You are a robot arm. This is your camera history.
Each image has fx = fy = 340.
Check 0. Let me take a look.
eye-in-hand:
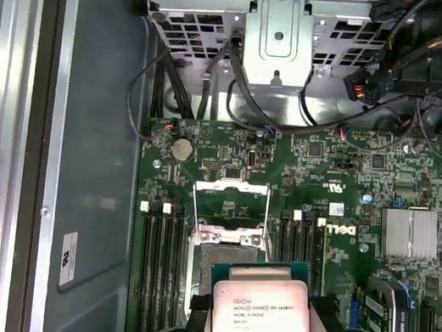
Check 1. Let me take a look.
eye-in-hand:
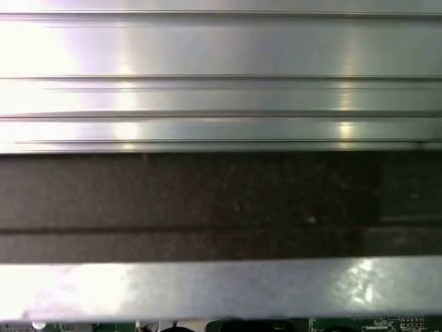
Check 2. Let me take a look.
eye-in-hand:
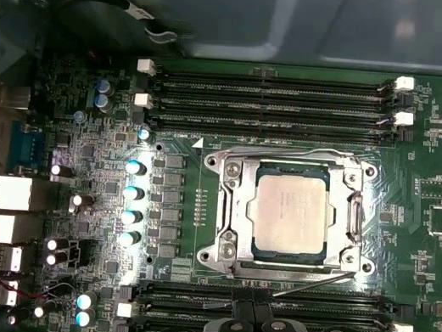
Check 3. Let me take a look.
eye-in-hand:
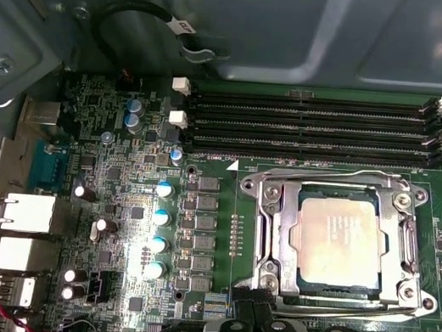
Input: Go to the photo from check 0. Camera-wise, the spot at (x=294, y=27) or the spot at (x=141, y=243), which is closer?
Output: spot at (x=294, y=27)
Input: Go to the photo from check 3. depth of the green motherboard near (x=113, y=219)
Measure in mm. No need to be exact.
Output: 182
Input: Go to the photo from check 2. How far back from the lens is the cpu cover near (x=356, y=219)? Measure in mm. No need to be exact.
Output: 188
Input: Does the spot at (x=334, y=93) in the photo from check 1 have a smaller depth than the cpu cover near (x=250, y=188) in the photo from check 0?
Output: yes
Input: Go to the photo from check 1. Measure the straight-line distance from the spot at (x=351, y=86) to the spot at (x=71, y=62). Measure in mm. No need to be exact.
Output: 176
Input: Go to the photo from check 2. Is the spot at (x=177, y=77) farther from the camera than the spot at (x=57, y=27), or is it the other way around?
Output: spot at (x=177, y=77)
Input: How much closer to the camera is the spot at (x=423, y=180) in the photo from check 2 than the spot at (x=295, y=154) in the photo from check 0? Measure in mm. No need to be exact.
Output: 114
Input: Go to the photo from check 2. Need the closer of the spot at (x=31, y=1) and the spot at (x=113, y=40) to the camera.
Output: spot at (x=31, y=1)
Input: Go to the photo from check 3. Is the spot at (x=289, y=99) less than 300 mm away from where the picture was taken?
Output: yes
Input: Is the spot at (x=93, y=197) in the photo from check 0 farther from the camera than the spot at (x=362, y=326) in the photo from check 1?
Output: yes
